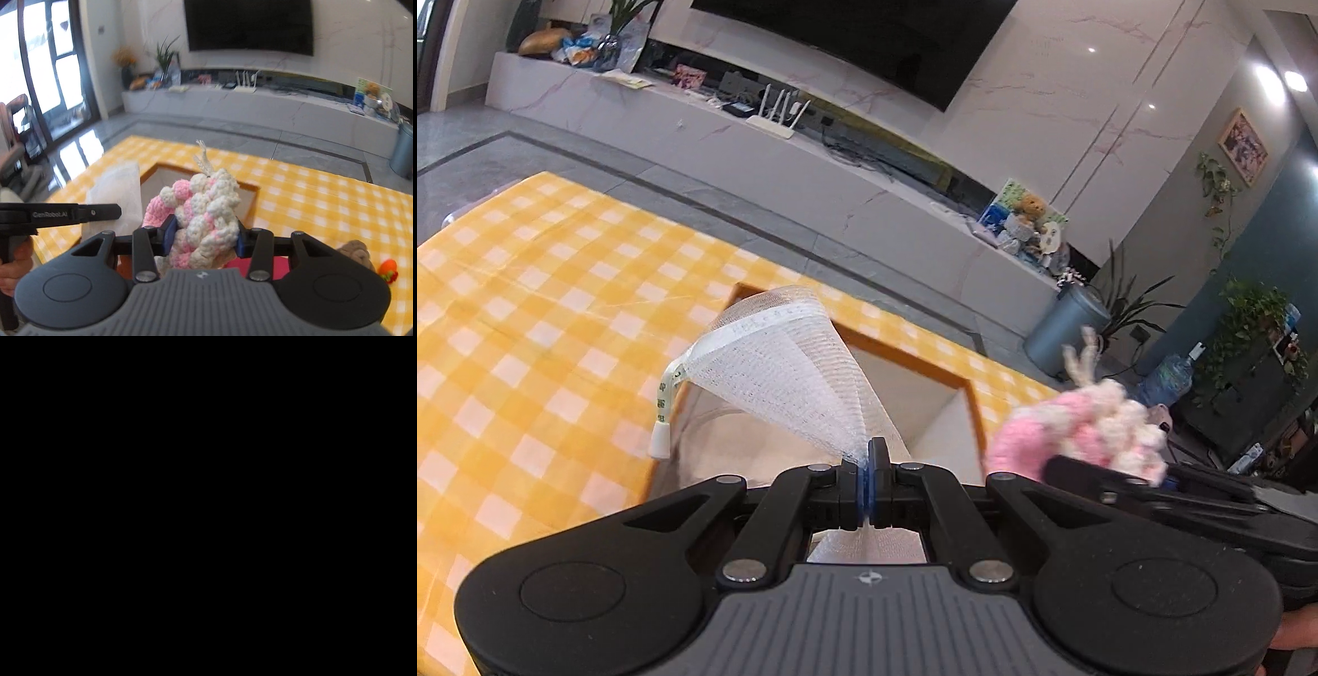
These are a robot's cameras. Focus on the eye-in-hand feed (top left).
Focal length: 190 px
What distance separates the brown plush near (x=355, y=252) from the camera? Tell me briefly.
I'd estimate 23 cm.

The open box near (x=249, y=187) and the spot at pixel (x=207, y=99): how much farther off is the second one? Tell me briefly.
The spot at pixel (x=207, y=99) is 145 cm farther back.

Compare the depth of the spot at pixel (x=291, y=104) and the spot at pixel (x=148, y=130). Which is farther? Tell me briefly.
The spot at pixel (x=148, y=130) lies farther out.

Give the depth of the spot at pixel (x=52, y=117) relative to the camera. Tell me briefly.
217 cm.

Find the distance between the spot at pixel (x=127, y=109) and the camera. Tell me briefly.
It's roughly 239 cm from the lens.

